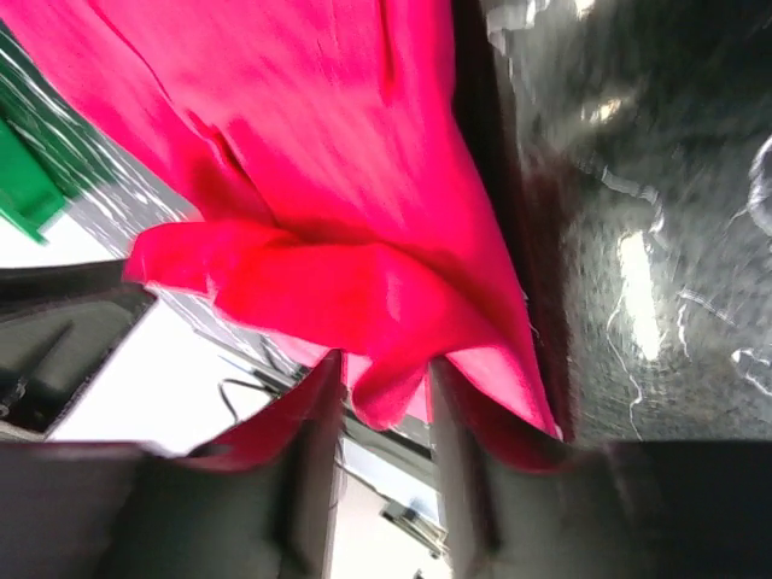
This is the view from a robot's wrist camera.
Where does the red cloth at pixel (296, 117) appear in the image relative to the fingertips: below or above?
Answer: Above.
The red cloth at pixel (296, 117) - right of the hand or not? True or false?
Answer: False
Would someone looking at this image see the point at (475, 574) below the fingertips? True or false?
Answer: True.
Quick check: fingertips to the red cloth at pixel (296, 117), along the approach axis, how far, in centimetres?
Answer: Approx. 5.5 centimetres.
